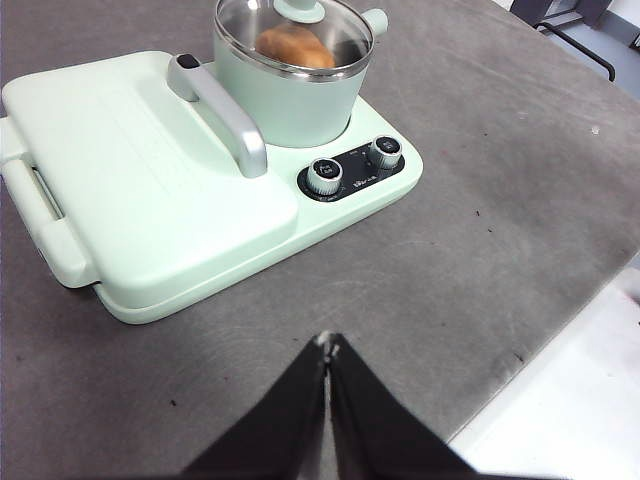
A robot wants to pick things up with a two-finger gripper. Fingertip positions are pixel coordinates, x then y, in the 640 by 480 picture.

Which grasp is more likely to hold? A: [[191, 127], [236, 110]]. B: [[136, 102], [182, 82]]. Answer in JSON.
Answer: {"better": "A", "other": "finger_hits_object"}

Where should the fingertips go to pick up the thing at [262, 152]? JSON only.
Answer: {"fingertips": [[192, 145], [262, 125]]}

